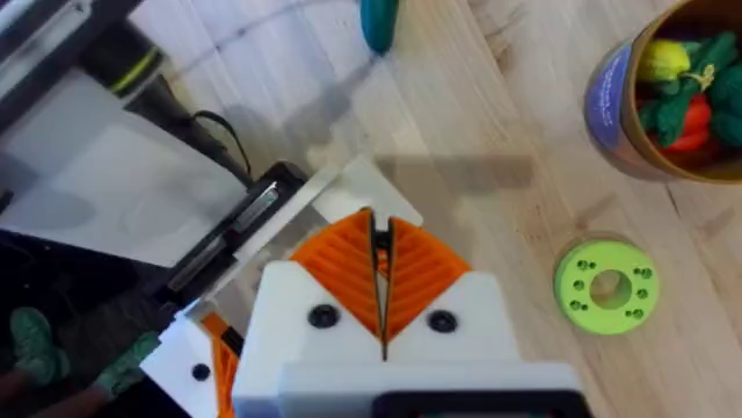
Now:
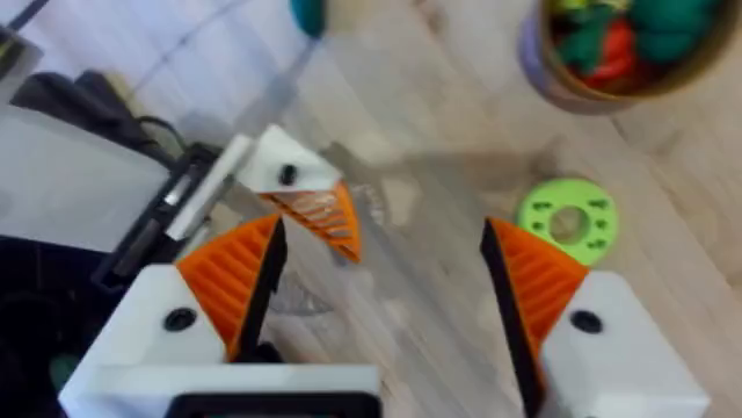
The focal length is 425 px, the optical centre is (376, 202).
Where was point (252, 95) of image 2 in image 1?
[303, 101]
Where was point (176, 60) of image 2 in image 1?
[230, 51]
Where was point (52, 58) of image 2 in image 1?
hidden
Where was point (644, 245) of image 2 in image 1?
[677, 319]
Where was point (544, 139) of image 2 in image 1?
[595, 197]
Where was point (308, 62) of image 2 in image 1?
[368, 77]
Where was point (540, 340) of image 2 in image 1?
on the gripper
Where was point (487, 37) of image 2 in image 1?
[556, 84]
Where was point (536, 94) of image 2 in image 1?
[595, 150]
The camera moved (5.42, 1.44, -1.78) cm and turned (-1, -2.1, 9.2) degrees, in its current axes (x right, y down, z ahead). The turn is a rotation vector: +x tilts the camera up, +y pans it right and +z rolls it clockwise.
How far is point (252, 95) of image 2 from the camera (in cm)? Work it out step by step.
Same point in image 1: (303, 101)
Lens distortion: small
With the camera's turn undone = (303, 101) rotated by (1, 2.1, -9.2) degrees = (303, 106)
Parallax in x = 303 − 252 = 51 px
Pixels from centre = 303 − 376 = -73 px
Depth = (focal length × move right − pixels from centre × move ahead) ÷ parallax = (425 × 5.42 − (-73) × (-1.78)) ÷ 51 = (2303.5 − 129.94) ÷ 51 = 2173.56 ÷ 51 = 42.6 cm
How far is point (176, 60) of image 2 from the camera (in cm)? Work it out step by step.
Same point in image 1: (230, 51)
Lens distortion: small
With the camera's turn undone = (230, 51) rotated by (1, 2.1, -9.2) degrees = (224, 69)
Parallax in x = 224 − 176 = 48 px
Pixels from centre = 224 − 376 = -152 px
Depth = (focal length × move right − pixels from centre × move ahead) ÷ parallax = (425 × 5.42 − (-152) × (-1.78)) ÷ 48 = (2303.5 − 270.56) ÷ 48 = 2032.94 ÷ 48 = 42.4 cm
